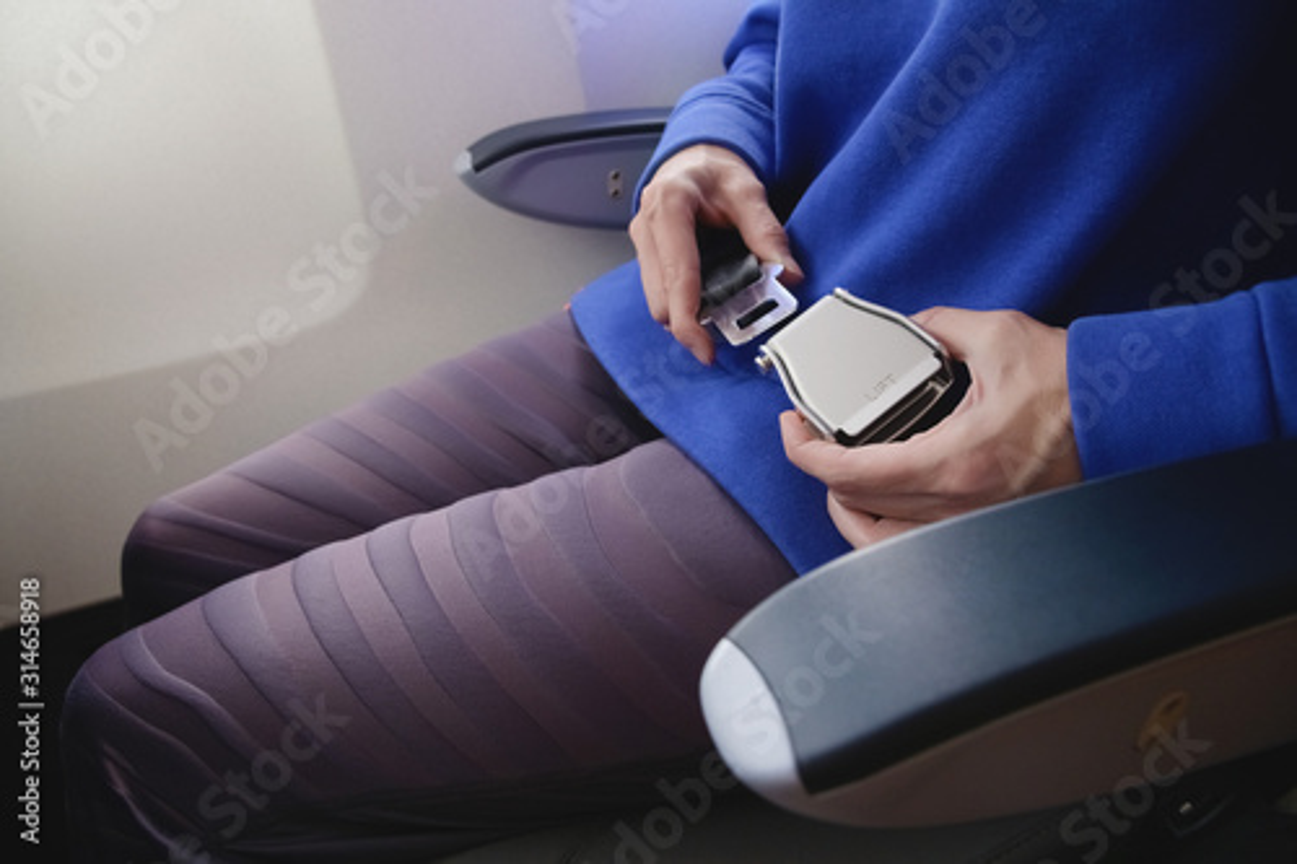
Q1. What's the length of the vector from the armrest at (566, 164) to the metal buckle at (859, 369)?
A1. The armrest at (566, 164) and the metal buckle at (859, 369) are 0.283 meters apart.

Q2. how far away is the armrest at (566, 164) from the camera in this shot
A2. Along the camera's viewing axis, the armrest at (566, 164) is 0.641 meters out.

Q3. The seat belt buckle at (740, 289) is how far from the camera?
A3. The seat belt buckle at (740, 289) sits 0.490 meters from the camera.

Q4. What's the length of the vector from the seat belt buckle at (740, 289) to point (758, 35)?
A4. Going straight from the seat belt buckle at (740, 289) to point (758, 35) covers 0.178 meters.

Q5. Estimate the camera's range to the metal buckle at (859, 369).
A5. The range from the camera to the metal buckle at (859, 369) is 0.406 meters.

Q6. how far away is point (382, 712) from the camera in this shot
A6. As far as I can tell, point (382, 712) is 0.421 meters from the camera.

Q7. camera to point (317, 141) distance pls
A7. Point (317, 141) has a depth from the camera of 0.682 meters.

